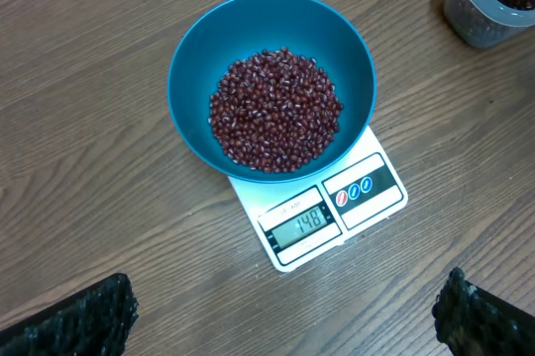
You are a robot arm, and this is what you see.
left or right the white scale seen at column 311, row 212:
right
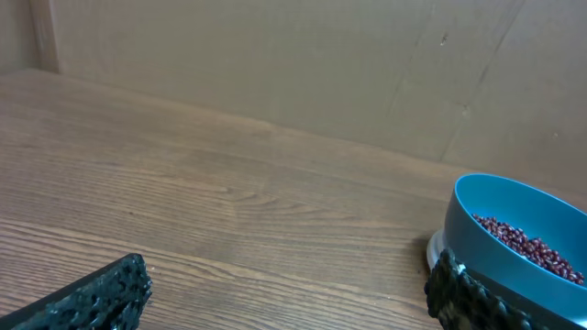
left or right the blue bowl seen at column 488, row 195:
right
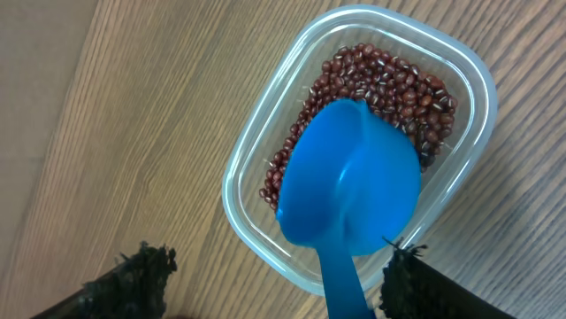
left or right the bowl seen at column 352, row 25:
right
